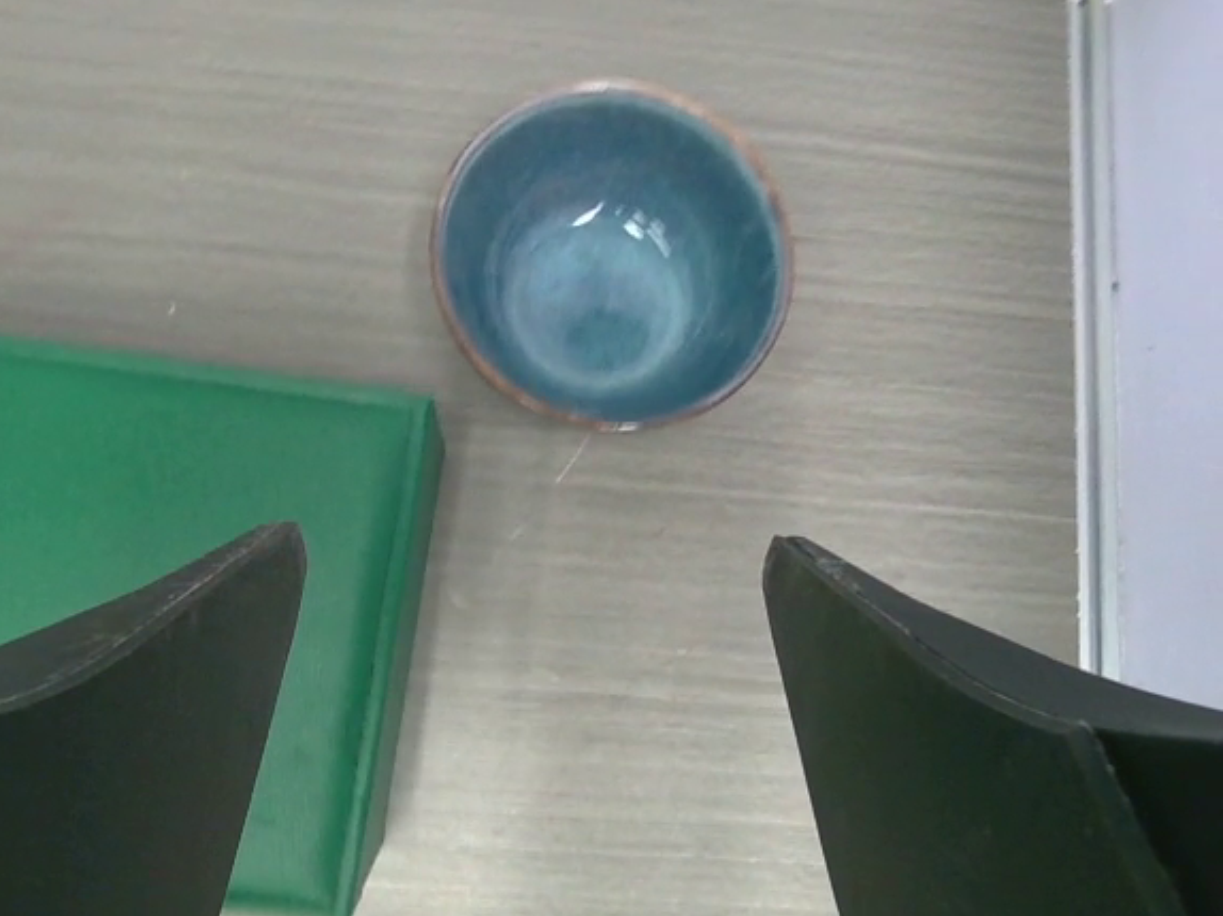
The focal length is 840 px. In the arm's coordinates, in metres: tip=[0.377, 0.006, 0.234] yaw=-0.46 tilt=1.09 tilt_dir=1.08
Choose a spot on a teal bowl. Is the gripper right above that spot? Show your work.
Teal bowl: pixel (614, 241)
Where the gripper would land: (506, 603)
Gap right in the picture ≈ 0.046 m
Gap up in the picture ≈ 0.161 m
Picture right, in the arm's axes = (cos(yaw), sin(yaw)) = (cos(-0.46), sin(-0.46)) = (0.896, -0.444)
Picture up, in the arm's axes = (-sin(yaw), cos(yaw)) = (0.444, 0.896)
Move = gap right × picture right + gap up × picture up = 0.046 × (0.896, -0.444) + 0.161 × (0.444, 0.896) = (0.113, 0.124) m
Goal = tip + move = (0.377, 0.006) + (0.113, 0.124) = (0.490, 0.130) m
Length of the move = √(0.113² + 0.124²) = 0.168 m
Lined up (within 0.02 m)? 0.168 ≥ 0.02, so no
